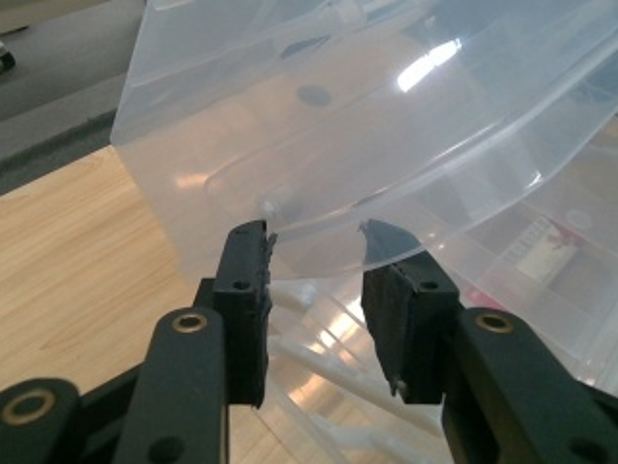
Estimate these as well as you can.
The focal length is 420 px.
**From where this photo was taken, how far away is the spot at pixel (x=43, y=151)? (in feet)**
Roughly 4 ft from the viewpoint.

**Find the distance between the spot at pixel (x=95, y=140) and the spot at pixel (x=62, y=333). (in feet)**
That's roughly 4 ft.

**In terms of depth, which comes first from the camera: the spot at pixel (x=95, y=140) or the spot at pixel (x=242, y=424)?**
The spot at pixel (x=242, y=424) sits closer.

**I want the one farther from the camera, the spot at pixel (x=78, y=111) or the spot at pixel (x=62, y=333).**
The spot at pixel (x=78, y=111), by depth.

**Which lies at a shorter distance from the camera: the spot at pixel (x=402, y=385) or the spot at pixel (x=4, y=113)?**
The nearer one is the spot at pixel (x=402, y=385).

